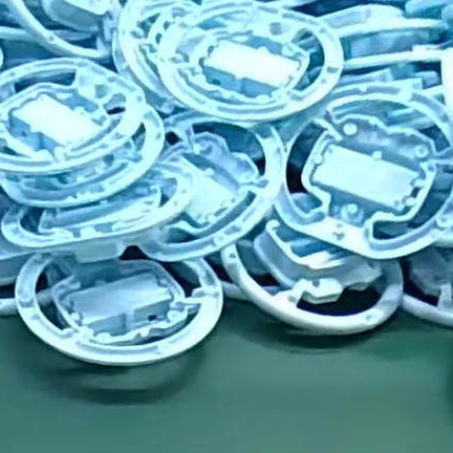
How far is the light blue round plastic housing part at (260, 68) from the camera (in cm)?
49.5
